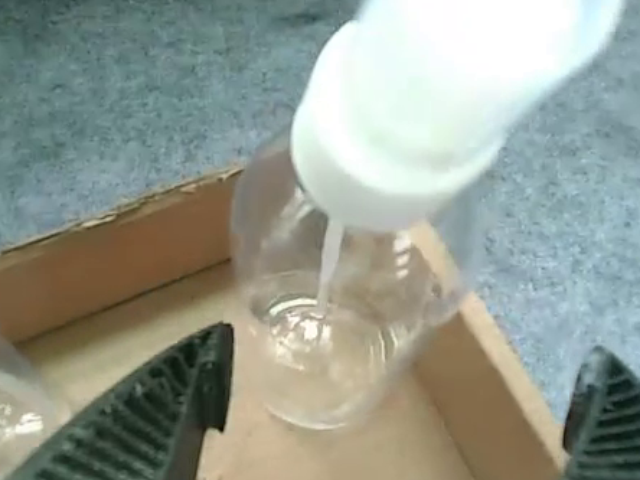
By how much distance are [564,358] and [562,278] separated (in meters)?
0.03

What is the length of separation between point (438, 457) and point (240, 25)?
0.526 ft

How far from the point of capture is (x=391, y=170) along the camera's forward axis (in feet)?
0.23

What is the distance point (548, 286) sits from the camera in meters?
0.20

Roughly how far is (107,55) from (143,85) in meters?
0.02

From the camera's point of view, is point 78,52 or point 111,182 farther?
point 78,52

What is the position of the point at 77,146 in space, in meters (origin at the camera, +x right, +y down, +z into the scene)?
(-0.079, -0.031, 0.207)

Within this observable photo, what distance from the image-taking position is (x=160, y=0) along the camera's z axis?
0.24 m

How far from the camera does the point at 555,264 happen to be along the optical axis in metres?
0.20

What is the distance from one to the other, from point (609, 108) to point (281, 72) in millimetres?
116

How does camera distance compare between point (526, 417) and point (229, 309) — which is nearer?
point (526, 417)

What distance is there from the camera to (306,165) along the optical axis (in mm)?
80

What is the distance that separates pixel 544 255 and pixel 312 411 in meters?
0.09

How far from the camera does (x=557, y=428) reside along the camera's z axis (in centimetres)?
14.1

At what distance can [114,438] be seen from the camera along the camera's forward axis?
9.3 centimetres

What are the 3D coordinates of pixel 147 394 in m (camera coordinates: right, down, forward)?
(-0.027, 0.024, 0.103)

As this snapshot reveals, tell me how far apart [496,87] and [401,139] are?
1.4cm

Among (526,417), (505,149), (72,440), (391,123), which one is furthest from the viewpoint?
(505,149)

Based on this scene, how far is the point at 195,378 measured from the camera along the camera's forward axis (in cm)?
10.8

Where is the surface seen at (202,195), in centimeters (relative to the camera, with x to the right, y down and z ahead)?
(-2.9, -1.1, 16.0)

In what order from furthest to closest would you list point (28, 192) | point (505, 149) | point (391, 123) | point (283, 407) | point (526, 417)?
1. point (505, 149)
2. point (28, 192)
3. point (283, 407)
4. point (526, 417)
5. point (391, 123)

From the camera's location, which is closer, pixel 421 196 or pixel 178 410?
pixel 421 196

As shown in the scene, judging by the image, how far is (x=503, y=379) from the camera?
14.4 centimetres
